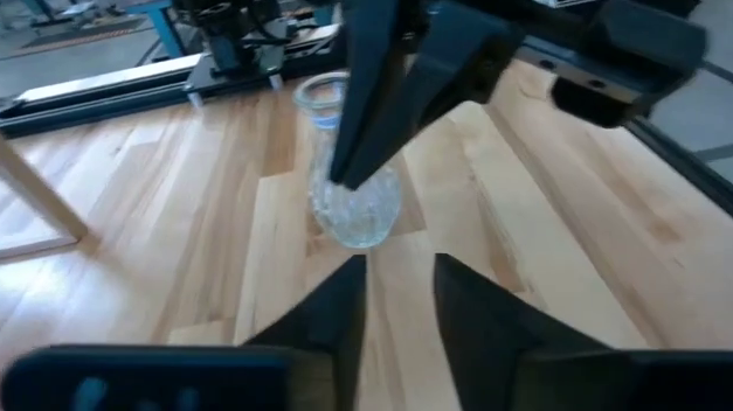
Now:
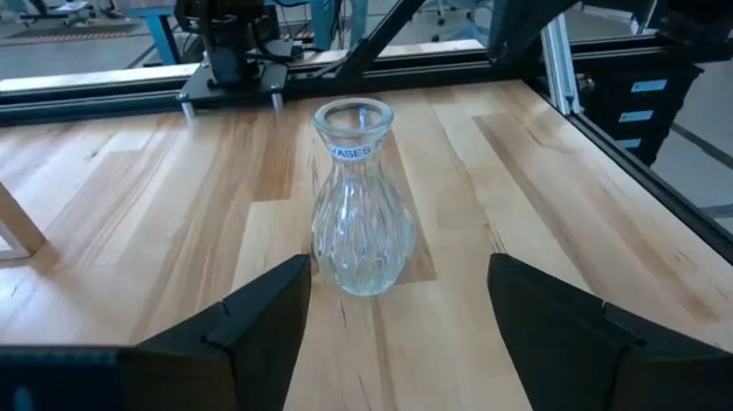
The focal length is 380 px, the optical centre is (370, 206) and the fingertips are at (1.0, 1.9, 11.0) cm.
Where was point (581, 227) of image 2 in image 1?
[562, 173]
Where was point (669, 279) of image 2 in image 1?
[639, 210]
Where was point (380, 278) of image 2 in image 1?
[374, 231]
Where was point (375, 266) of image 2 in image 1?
[367, 221]
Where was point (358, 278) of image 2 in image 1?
[353, 232]
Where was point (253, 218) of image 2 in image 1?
[262, 191]
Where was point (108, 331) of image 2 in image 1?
[148, 300]
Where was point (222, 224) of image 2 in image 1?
[236, 199]
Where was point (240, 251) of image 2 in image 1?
[253, 220]
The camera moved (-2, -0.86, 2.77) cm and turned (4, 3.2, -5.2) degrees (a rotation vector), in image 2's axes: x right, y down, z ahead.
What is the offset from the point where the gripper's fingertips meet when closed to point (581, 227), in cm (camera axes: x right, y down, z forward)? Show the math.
In image 1: (562, 173)
Lens distortion: small
With the camera's turn undone = (562, 173) rotated by (-4, -3.2, 5.2) degrees = (537, 216)
Shift in x = 537 - 581 = -44 px
Pixels from centre = 537 - 370 = 167 px
Depth = (focal length × move right - pixels from centre × move ahead) / shift = (380 × (-2) - 167 × 2.77) / (-44) = (-760 - 462.59) / (-44) = -1222.59 / (-44) = 27.8 cm
Right of the camera = (x - centre x) × depth / focal length = (581 - 370) × 27.8 / 380 = 15.4 cm
Down from the camera = (y - centre y) × depth / focal length = (227 - 206) × 27.8 / 380 = 1.5 cm
From the fingertips = (right, down, depth) - fingertips = (15.4, 1.5, 27.8) - (1.0, 1.9, 11.0) = (14.4, -0.4, 16.8) cm
Between the fingers? no
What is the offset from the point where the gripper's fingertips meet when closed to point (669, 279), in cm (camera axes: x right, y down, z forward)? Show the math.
In image 1: (639, 210)
Lens distortion: small
With the camera's turn undone = (639, 210) rotated by (-4, -3.2, 5.2) degrees = (607, 259)
Shift in x = 607 - 669 = -62 px
Pixels from centre = 607 - 370 = 237 px
Depth = (focal length × move right - pixels from centre × move ahead) / shift = (380 × (-2) - 237 × 2.77) / (-62) = (-760 - 656.49) / (-62) = -1416.49 / (-62) = 22.8 cm
Right of the camera ≈ 18.2 cm
Down from the camera ≈ 4.5 cm
From the fingertips = (right, down, depth) - fingertips = (18.2, 4.5, 22.8) - (1.0, 1.9, 11.0) = (17.2, 2.6, 11.8) cm
Between the fingers? no
